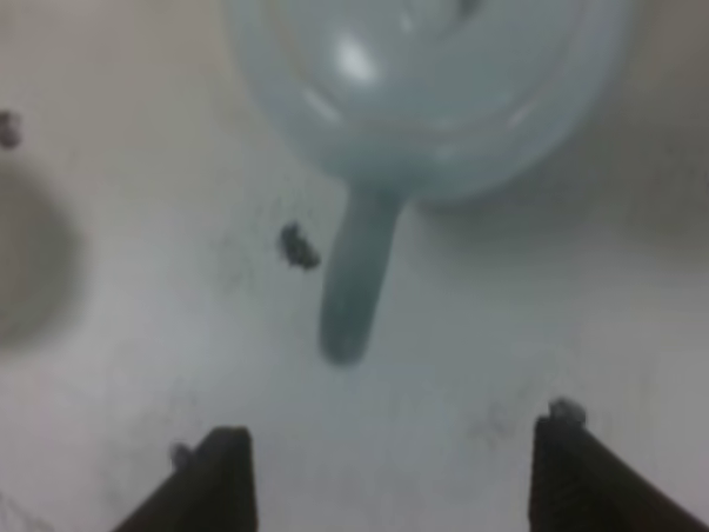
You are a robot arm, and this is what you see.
How far is pixel (534,412) to pixel (232,154), in centimetres? Answer: 10.6
i need the depth for pixel (707,381)
Measure in centimetres. Answer: 18.7
Where along the depth axis is pixel (550,208), counting from the camera, in centimetres? Answer: 18.1
Checking: how far is pixel (88,339) from my camera right now, in centimetres? Answer: 20.2
At what distance from the camera does pixel (662,280) appear, in centimetres? Answer: 18.3
Straight-line distance, pixel (662,280) to pixel (707,381), in centimetres? Answer: 3.0
